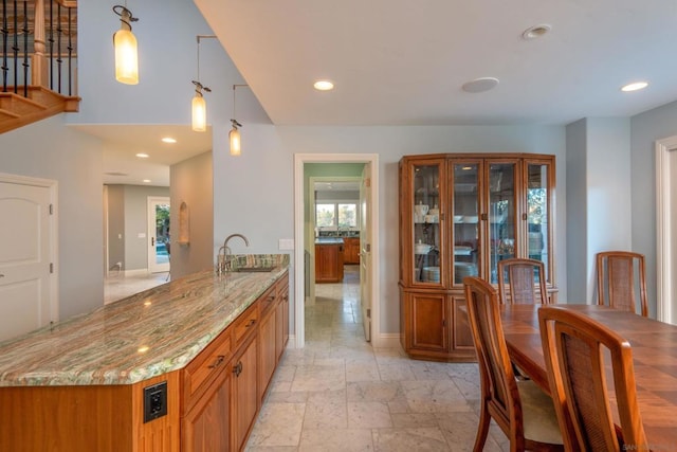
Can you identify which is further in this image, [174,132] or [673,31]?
[174,132]

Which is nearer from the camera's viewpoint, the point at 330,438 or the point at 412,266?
the point at 330,438

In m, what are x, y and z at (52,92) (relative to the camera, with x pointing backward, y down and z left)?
(-3.08, -1.32, 2.84)

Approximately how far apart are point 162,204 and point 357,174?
6529mm

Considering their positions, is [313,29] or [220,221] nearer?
[313,29]

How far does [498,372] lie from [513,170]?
2152 mm

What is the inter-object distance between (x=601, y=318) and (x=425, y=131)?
221 centimetres

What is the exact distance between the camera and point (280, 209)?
331 centimetres

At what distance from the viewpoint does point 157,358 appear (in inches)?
39.6

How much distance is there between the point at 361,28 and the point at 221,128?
2.16 metres

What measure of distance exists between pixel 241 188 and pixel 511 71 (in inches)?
102

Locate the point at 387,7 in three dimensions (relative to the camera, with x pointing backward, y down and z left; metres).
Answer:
(-1.49, -1.04, -0.24)

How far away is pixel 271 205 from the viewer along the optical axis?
330 centimetres

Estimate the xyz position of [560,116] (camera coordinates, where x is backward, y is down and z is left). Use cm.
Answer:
(-304, -107, -217)

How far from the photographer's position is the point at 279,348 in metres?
2.75

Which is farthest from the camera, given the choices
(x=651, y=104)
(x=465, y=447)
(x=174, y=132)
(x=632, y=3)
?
(x=174, y=132)

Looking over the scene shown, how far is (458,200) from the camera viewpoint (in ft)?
9.97

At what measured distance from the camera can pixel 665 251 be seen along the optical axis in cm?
281

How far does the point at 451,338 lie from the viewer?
2955 mm

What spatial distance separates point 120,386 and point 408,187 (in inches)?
105

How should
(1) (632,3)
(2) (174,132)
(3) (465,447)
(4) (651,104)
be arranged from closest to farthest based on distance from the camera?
(1) (632,3), (3) (465,447), (4) (651,104), (2) (174,132)

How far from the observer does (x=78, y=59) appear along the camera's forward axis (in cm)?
333

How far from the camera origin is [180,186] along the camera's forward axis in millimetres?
5332
